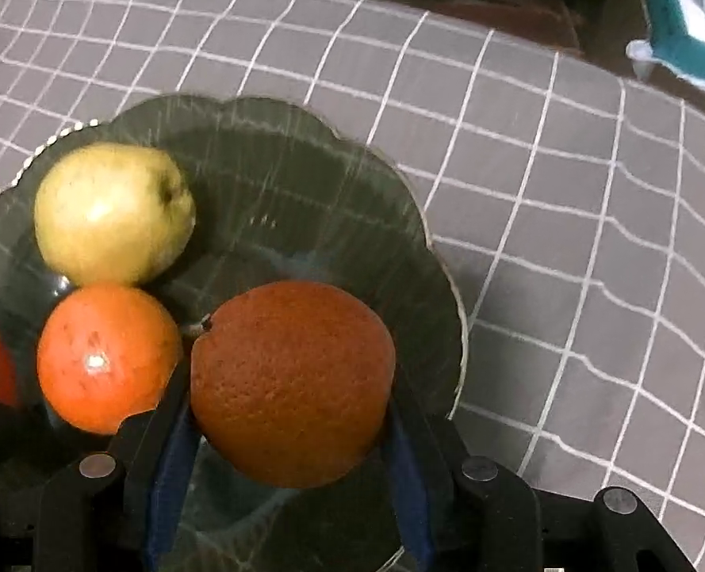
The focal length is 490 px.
1. Tell me the distance from the viewpoint to the surface at (660, 412). Report lengths in inches. Number only.
6.7
2. What's the camera's distance to the surface at (264, 146), in inches? Number only.
8.2
3. If I'm looking through this camera, how far away is the surface at (250, 282), in inches? Number only.
8.5
4. dist the surface at (8, 314) to the surface at (250, 282), in inches? Number only.
4.9
5. Given 5.2 inches, is the surface at (201, 364) nearer the camera than that? Yes or no?
Yes.
